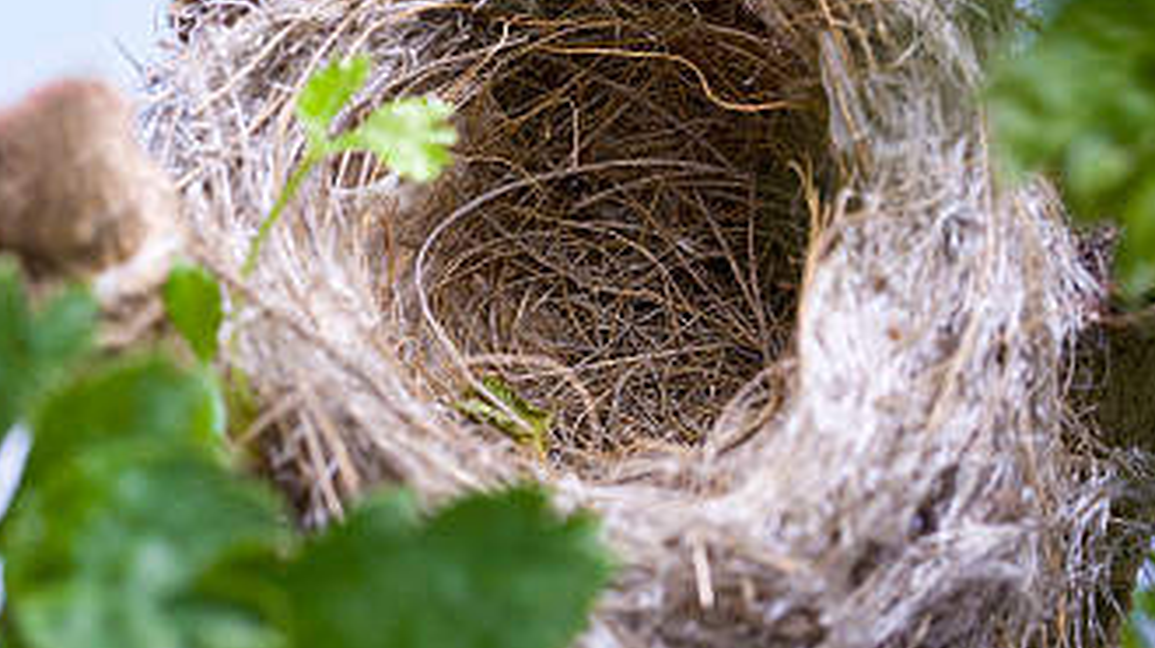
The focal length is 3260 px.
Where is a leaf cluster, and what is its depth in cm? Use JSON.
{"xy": [372, 134], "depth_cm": 31.5}
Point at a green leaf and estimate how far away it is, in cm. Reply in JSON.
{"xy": [428, 628], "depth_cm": 25.7}
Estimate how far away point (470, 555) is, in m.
0.258
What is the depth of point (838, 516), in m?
0.306
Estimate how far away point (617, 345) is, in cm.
40.4
